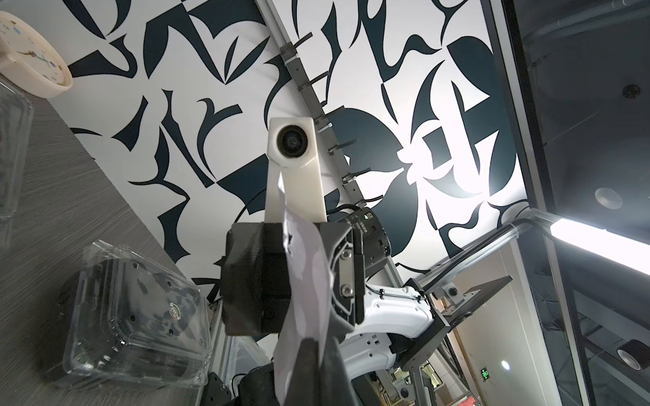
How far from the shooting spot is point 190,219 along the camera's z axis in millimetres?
649

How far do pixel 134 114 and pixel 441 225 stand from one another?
833mm

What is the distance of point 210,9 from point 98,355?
1.983 feet

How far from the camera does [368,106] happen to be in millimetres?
679

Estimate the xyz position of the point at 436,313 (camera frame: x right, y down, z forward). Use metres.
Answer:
(0.182, 0.171, 0.452)

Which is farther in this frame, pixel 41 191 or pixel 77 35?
pixel 77 35

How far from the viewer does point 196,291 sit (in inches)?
18.00

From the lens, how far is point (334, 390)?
0.07m

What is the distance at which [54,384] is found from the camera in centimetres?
28.0

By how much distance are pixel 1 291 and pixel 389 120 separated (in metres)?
0.73

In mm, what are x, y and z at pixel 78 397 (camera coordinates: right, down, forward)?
(-282, 208, 296)

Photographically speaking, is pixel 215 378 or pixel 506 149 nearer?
pixel 215 378

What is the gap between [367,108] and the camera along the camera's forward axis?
680mm

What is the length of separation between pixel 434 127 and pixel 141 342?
2.437 feet

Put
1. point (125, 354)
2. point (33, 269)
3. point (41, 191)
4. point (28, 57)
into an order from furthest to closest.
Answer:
point (28, 57)
point (41, 191)
point (33, 269)
point (125, 354)

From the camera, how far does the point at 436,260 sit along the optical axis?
2.761 feet

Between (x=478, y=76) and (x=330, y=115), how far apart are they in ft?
1.34

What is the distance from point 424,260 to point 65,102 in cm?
96.2

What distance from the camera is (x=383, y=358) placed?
1.463ft

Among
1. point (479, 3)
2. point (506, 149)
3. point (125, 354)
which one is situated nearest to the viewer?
point (125, 354)

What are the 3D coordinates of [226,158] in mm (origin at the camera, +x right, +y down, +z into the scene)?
(-237, -101, 634)

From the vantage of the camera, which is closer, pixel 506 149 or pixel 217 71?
pixel 217 71

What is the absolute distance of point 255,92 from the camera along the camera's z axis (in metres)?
0.61
